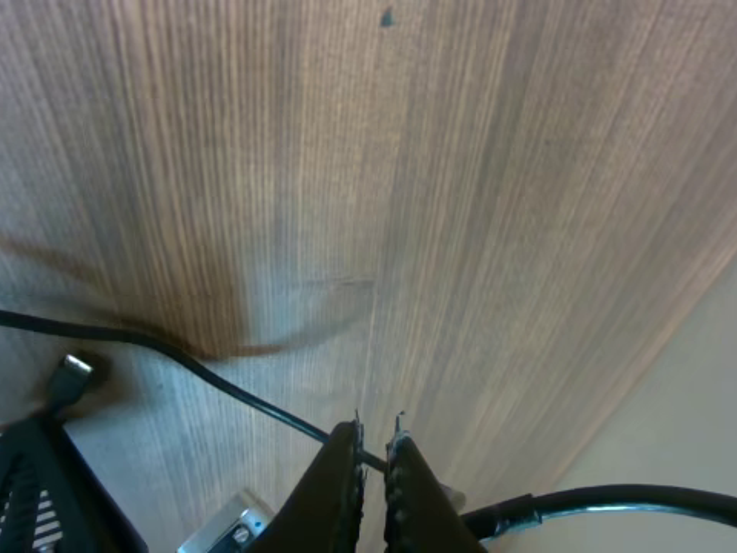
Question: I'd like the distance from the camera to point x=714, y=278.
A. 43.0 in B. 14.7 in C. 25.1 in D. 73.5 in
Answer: B

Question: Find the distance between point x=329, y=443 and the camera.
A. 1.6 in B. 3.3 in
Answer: B

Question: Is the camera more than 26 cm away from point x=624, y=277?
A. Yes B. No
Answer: A

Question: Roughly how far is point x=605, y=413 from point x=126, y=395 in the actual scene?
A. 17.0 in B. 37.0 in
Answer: A

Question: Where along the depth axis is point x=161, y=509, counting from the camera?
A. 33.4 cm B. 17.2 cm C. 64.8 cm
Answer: A

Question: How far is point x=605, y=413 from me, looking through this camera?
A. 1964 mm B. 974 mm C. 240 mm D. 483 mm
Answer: D

